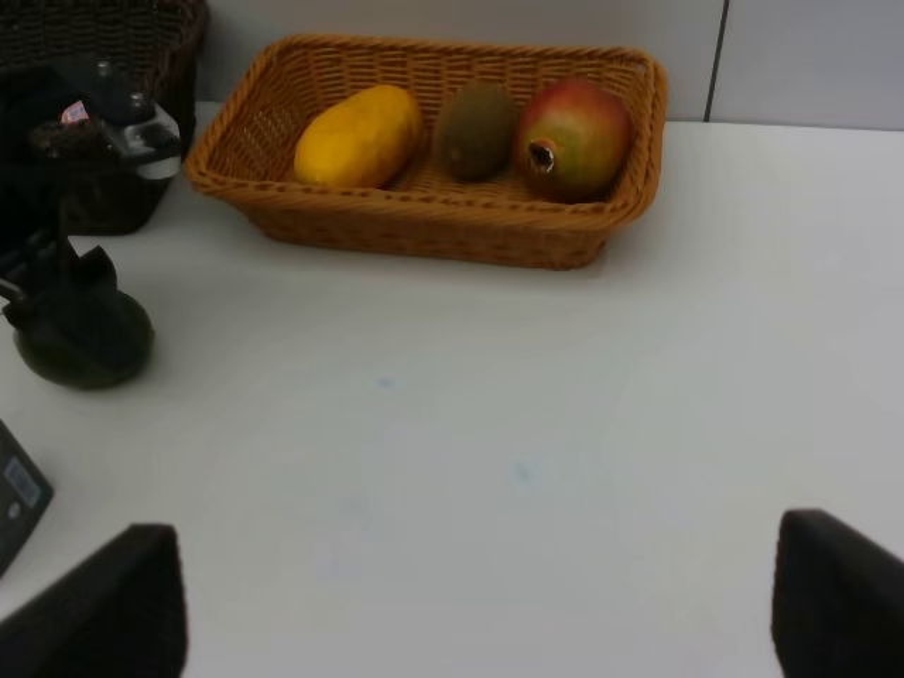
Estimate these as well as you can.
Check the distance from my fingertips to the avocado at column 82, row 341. 40.8 centimetres.
